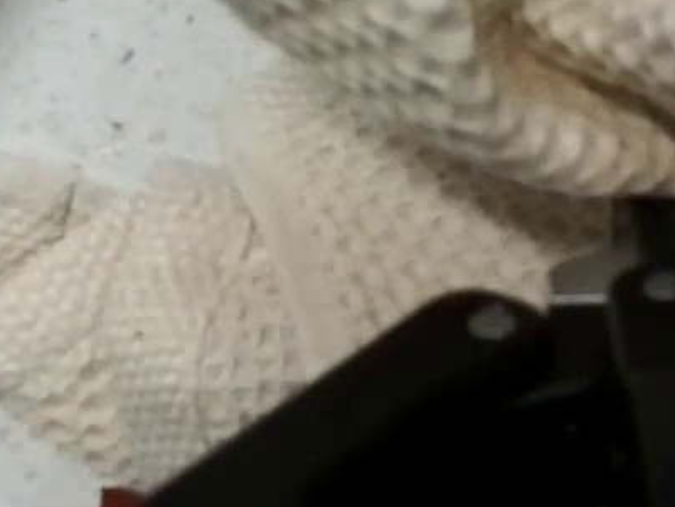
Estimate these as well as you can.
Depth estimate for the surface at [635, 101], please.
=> The surface at [635, 101] appears at a camera distance of 14.6 centimetres.
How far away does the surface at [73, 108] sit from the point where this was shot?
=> The camera is separated from the surface at [73, 108] by 23.1 centimetres.
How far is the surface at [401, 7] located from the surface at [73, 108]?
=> The surface at [73, 108] lies at a distance from the surface at [401, 7] of about 10.9 centimetres.
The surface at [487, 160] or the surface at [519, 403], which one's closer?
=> When the surface at [519, 403] and the surface at [487, 160] are compared by distance to the camera, the closer is the surface at [519, 403].
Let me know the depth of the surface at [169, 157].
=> From the viewpoint of this photo, the surface at [169, 157] is 23.1 centimetres away.
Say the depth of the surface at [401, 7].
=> The surface at [401, 7] has a depth from the camera of 13.8 centimetres.
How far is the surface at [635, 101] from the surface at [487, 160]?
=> The 3D distance between the surface at [635, 101] and the surface at [487, 160] comes to 2.0 centimetres.
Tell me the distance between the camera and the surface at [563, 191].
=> The estimated depth of the surface at [563, 191] from the camera is 15.0 centimetres.
